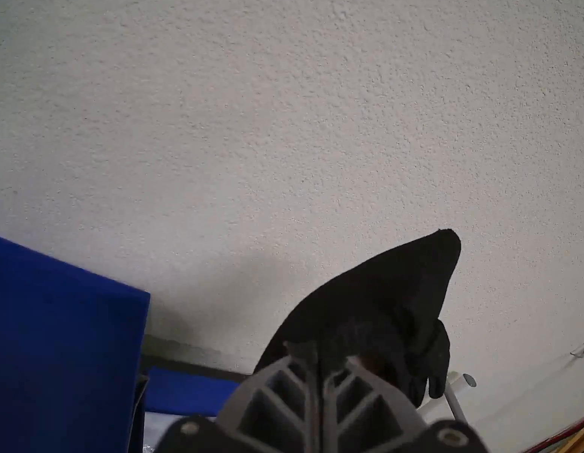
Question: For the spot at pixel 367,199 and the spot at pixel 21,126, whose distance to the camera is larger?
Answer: the spot at pixel 367,199

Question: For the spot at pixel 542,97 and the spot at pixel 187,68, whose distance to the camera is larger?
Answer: the spot at pixel 542,97

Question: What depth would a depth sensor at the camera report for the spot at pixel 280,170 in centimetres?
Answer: 30.6 cm

